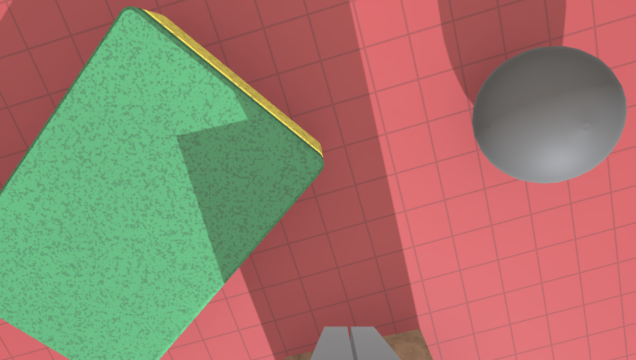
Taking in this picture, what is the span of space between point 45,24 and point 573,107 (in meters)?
0.155

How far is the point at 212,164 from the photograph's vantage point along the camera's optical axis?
0.402ft

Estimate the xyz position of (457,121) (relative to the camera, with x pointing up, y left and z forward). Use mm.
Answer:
(20, -48, 146)

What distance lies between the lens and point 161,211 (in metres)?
0.126

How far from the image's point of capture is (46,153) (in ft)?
0.395

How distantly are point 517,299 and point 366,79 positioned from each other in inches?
4.11

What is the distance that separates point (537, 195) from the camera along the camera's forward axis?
155 mm

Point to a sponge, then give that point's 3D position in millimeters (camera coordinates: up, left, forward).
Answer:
[143, 194], at (-4, 51, 125)

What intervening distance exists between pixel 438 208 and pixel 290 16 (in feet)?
0.274

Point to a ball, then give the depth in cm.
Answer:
(549, 114), 10.8 cm

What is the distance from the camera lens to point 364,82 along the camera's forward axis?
0.142 m

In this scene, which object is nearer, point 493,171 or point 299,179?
point 299,179

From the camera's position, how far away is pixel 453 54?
140 millimetres

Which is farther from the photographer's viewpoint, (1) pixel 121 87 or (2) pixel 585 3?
(2) pixel 585 3

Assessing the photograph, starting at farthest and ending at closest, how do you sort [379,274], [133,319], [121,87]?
[379,274], [133,319], [121,87]

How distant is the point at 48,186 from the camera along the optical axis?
0.404ft

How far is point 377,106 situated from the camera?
0.144 meters

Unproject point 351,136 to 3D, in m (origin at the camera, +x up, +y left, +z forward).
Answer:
(0.015, -0.012, 0.147)

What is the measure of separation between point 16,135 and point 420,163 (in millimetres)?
138
